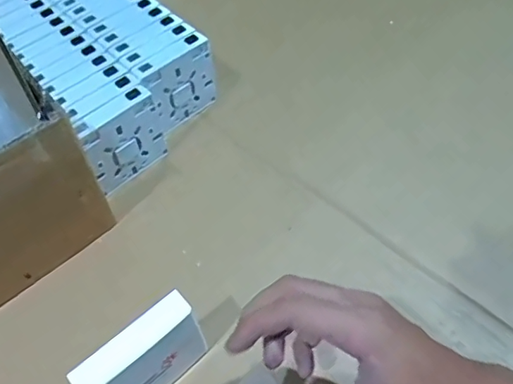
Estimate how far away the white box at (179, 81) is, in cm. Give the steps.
Edges: (138, 80), (207, 39)
Physical size ≈ 8.5 cm
Size in the image = sqrt((207 - 138)^2 + (80 - 39)^2) = 80 px
Focal length ≈ 500 px
Depth = focal length * physical size / size in the image = 500 * 8.5 / 80 = 53.1 cm
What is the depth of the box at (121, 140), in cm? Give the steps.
Edges: (87, 159), (158, 114)
Physical size ≈ 8.2 cm
Size in the image = sqrt((158 - 87)^2 + (159 - 114)^2) = 84 px
Depth = focal length * physical size / size in the image = 500 * 8.2 / 84 = 48.8 cm
